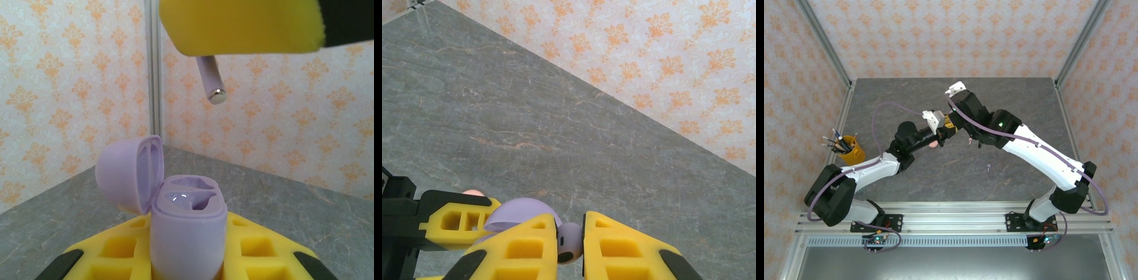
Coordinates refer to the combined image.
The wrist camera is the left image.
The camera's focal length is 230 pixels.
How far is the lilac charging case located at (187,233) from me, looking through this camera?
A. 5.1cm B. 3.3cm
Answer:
A
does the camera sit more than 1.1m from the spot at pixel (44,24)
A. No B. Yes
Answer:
A
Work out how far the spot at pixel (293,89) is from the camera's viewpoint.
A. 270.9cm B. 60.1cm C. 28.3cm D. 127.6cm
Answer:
B
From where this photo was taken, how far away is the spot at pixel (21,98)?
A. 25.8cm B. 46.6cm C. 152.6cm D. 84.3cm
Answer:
B
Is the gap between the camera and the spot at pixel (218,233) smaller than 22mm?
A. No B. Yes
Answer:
A
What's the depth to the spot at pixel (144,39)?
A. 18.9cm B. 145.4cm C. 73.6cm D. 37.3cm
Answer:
C
